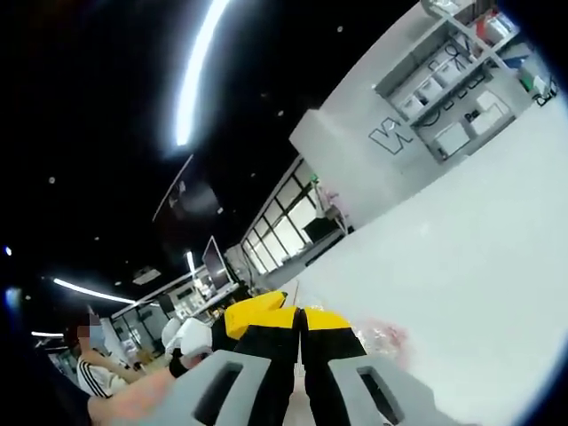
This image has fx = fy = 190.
- Depth-wise, point x=347, y=157 or the resealable bag: which comes first?
- the resealable bag
- Work out how far point x=157, y=137 is from the camera's viewpoint. (in meters)
- 1.70 m
- Say the depth of point x=150, y=309. (in meters)
- 4.21 m
